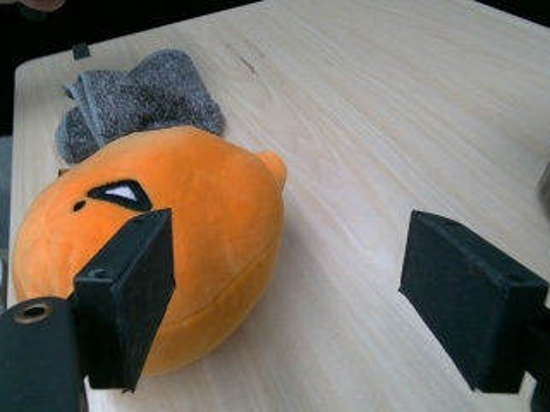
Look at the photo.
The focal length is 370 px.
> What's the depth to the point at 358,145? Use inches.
roughly 12.9 in
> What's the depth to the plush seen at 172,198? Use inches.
roughly 6.1 in
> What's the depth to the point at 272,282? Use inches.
roughly 9.4 in
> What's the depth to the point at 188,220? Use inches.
roughly 6.0 in
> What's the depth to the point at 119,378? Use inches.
roughly 2.6 in
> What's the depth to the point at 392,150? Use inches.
roughly 12.6 in
